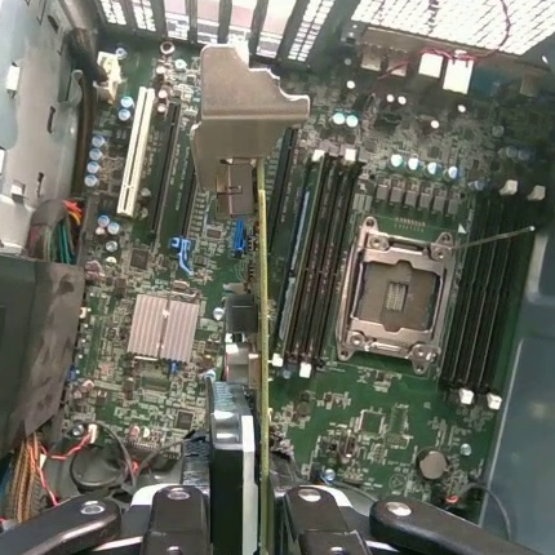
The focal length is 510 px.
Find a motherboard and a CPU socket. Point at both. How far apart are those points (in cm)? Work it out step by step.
Motherboard: at (405, 171), depth ≈ 35.6 cm
CPU socket: at (396, 278), depth ≈ 35.8 cm
Gap across the image ≈ 7.6 cm
Depth gap = 35.8 − 35.6 = 0.2 cm
Total distance = √(gap across the image² + depth gap²) = √(7.6² + 0.2²) = 7.6 cm
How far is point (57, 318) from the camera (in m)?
0.284
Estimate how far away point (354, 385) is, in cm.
36.3
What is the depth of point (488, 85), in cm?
34.9
